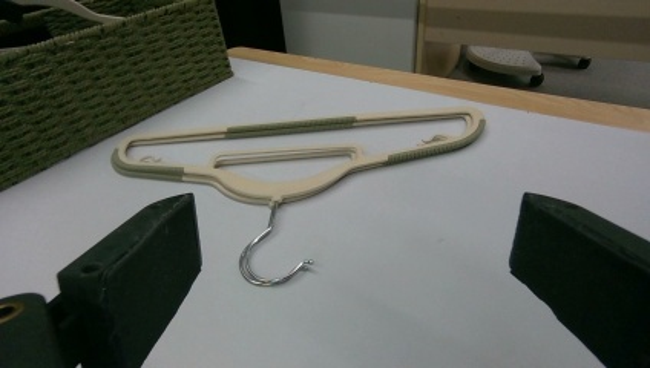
Q: how far away is point x=574, y=63 from the camera in this shot
A rough figure will do.
A: 177 cm
Q: Point x=235, y=51 or point x=618, y=88, which one's closer?
A: point x=235, y=51
Q: What's the distance from my viewpoint to point x=354, y=295? A rough figure will do.
A: 22 cm
Q: I'm trying to figure out if point x=163, y=312 or point x=146, y=183 is closer to the camera. Which?
A: point x=163, y=312
